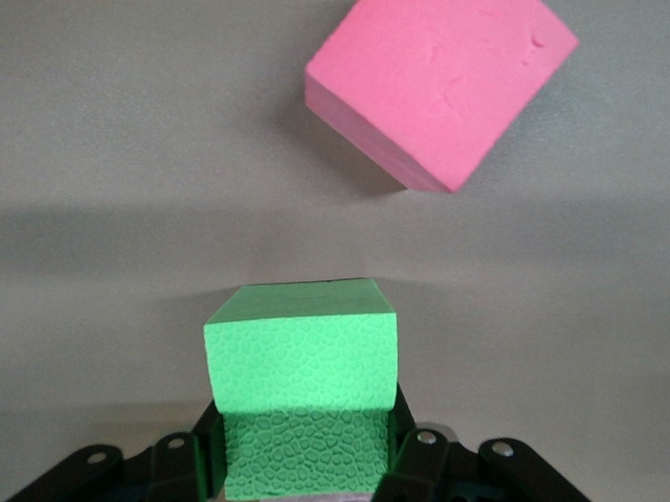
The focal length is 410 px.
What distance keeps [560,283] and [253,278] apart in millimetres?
147

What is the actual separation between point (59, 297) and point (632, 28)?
281 mm

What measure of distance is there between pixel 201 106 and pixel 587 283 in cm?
19.8

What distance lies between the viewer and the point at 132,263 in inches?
7.06

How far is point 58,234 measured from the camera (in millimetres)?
175

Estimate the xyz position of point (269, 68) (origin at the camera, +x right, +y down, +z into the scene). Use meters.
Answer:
(-0.028, -0.077, 0.168)

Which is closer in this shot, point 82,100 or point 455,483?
point 455,483

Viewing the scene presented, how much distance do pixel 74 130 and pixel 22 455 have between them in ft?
0.514

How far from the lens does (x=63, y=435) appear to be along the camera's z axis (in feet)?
0.630

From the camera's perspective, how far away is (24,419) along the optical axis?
0.622 feet

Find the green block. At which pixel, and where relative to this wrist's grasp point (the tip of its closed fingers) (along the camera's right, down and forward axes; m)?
[302,385], offset (0.000, -0.018, -0.038)

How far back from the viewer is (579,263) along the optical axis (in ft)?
0.641

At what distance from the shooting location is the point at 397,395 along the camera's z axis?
5.58 inches

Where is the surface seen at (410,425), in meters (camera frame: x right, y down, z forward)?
(0.023, 0.053, 0.124)

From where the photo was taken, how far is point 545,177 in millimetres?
186

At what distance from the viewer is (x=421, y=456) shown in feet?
0.345

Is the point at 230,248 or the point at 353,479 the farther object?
the point at 230,248

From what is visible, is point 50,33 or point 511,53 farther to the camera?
point 50,33
